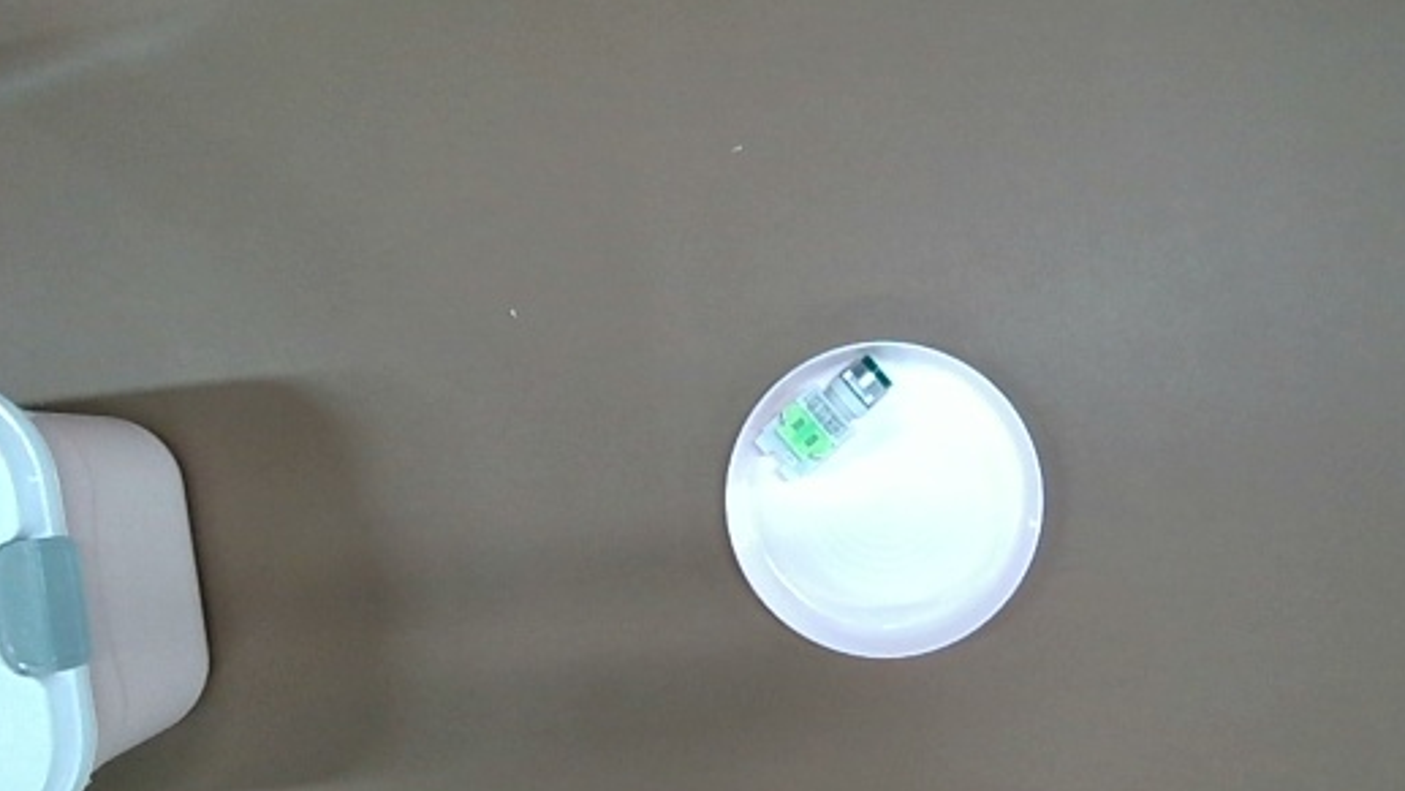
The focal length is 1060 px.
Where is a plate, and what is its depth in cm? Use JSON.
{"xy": [890, 550], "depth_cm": 62.8}
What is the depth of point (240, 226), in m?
0.64
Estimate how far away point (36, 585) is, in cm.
49.8
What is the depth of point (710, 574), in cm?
63.8
